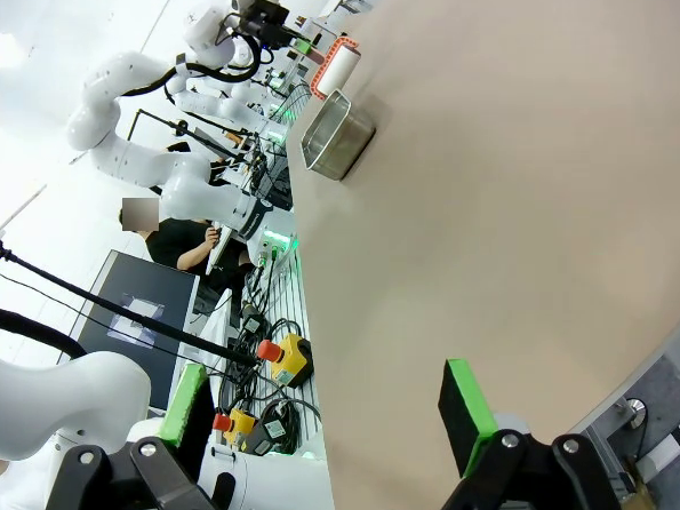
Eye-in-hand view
What's the additional depth of the surface at (x=561, y=50) compared with the surface at (x=532, y=456), in inches? No need to be exact. Answer: about 9 inches
What's the depth to the surface at (x=127, y=414), in inches? No need to be exact. Answer: about 17 inches
depth of the surface at (x=632, y=336)
Measure in inches. No need to be exact. Answer: about 7 inches
Is the surface at (x=392, y=399) nearer to the point the photo was taken from than the surface at (x=431, y=39)? Answer: yes
